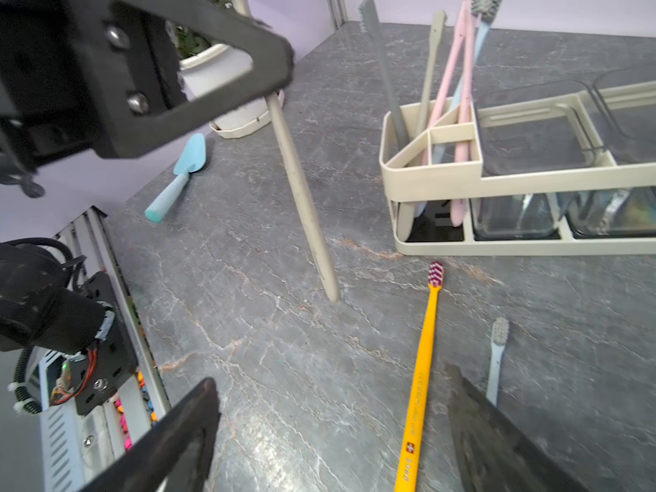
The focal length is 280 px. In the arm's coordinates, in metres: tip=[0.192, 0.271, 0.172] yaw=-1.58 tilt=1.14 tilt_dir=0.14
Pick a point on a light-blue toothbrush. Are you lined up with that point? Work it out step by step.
Light-blue toothbrush: at (495, 362)
Spot straight below the gripper: (393, 437)
Offset right in the image: about 0.086 m
Offset up in the image: about 0.045 m
Image right, in the arm's axes = (cos(yaw), sin(yaw)) = (cos(-1.58), sin(-1.58)) = (-0.009, -1.000)
Image up, in the arm's axes = (-sin(yaw), cos(yaw)) = (1.000, -0.009)
Move = offset right * image right + offset up * image up = 0.086 * (-0.009, -1.000) + 0.045 * (1.000, -0.009) = (0.044, -0.086) m
Goal = tip + move = (0.192, 0.271) + (0.044, -0.086) = (0.236, 0.185) m
Length of the move = sqrt(0.044^2 + (-0.086)^2) = 0.097 m
Lined up (within 0.02 m)? 0.097 >= 0.02, so no
